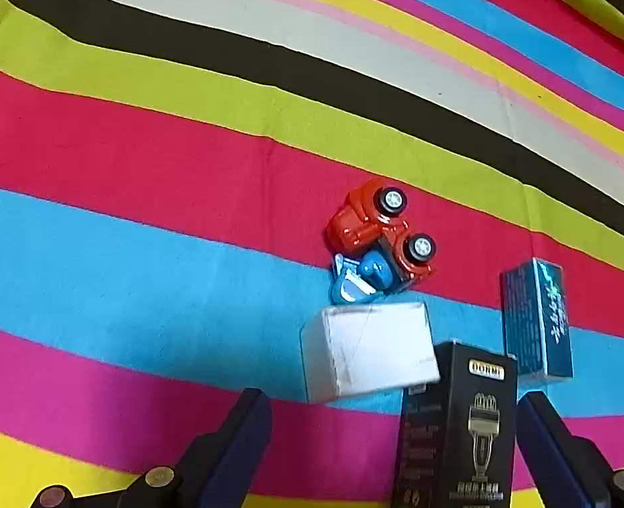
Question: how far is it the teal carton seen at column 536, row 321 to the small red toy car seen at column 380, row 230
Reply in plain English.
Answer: approx 99 millimetres

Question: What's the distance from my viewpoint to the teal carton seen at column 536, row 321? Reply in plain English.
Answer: The camera is 191 millimetres from the teal carton seen at column 536, row 321.

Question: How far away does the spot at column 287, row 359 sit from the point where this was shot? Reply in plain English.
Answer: Roughly 176 millimetres.

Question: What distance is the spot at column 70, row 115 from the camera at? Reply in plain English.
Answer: Its depth is about 189 millimetres.

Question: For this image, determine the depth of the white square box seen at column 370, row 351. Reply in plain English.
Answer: Somewhere near 145 millimetres.

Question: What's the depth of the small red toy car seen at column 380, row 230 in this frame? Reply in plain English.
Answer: Its depth is about 182 millimetres.

